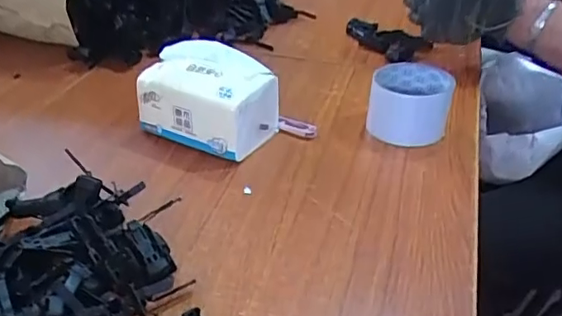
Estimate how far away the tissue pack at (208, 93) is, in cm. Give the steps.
Opposite edges: (137, 100), (278, 100)
Physical size ≈ 15.7 cm
Size in the image = 278 − 137 = 141 px
Focal length ≈ 550 px
Depth = focal length × physical size ÷ size in the image = 550 × 15.7 ÷ 141 = 61.2 cm
